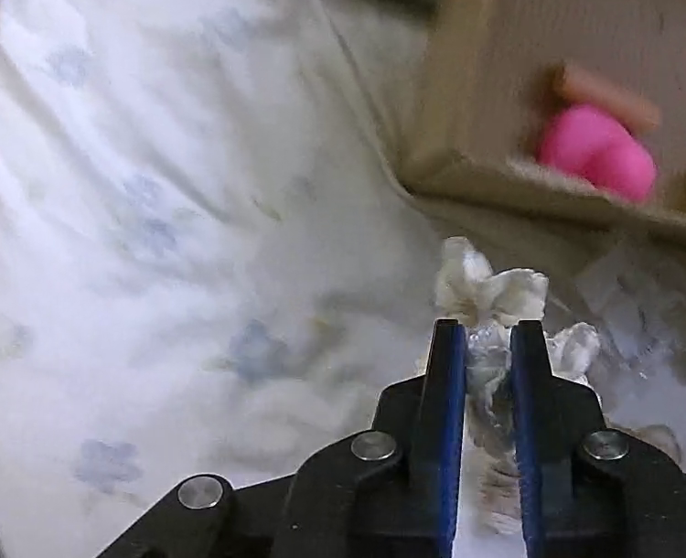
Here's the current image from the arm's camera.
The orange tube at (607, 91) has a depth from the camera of 21.2 cm.
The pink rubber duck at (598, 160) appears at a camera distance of 19.7 cm.
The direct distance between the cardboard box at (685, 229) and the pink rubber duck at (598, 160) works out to 6.2 cm.
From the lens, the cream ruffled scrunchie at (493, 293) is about 13.6 cm away.
